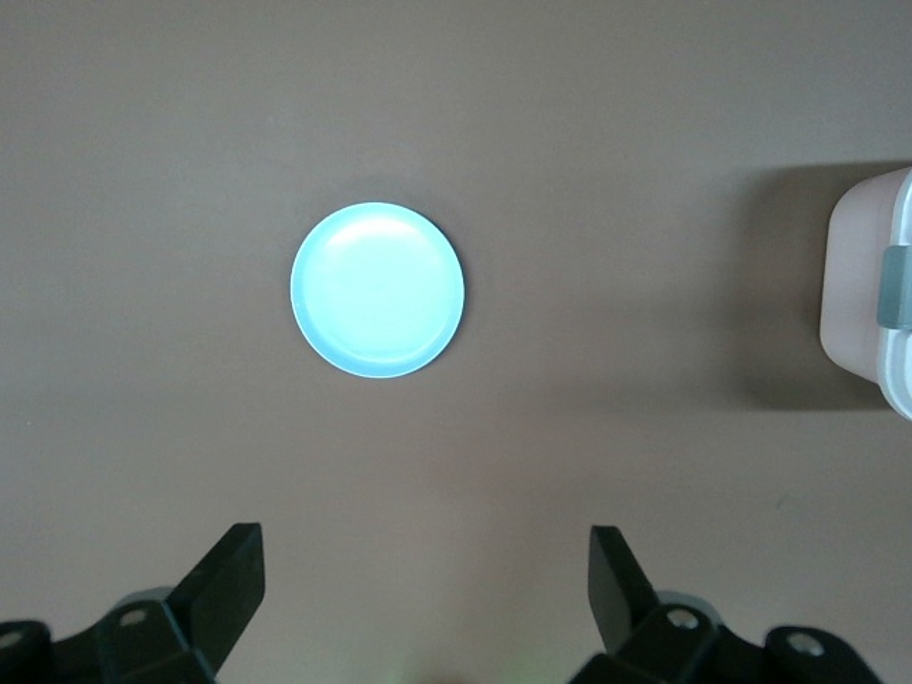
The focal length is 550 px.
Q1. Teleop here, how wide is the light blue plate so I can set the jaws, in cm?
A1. approximately 18.3 cm

